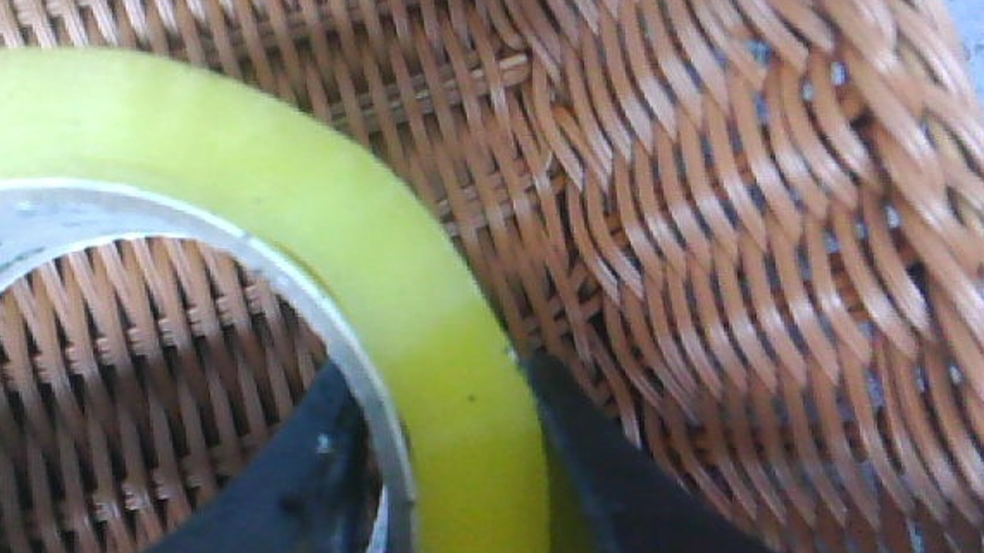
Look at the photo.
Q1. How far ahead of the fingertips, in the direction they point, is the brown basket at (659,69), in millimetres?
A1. Something like 36 mm.

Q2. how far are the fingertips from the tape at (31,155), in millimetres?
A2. The gap is 64 mm.

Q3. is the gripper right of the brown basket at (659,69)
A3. No

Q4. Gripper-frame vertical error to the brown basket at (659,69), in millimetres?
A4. Move 47 mm up.

